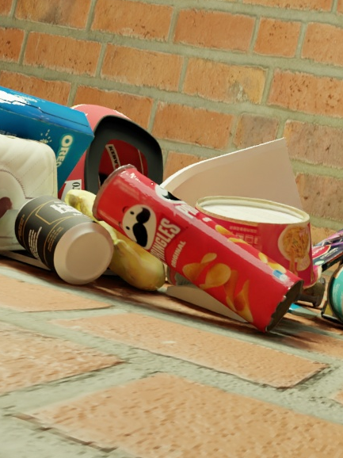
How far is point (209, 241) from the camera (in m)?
0.73
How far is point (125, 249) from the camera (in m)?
0.88
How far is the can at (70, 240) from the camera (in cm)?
82.7
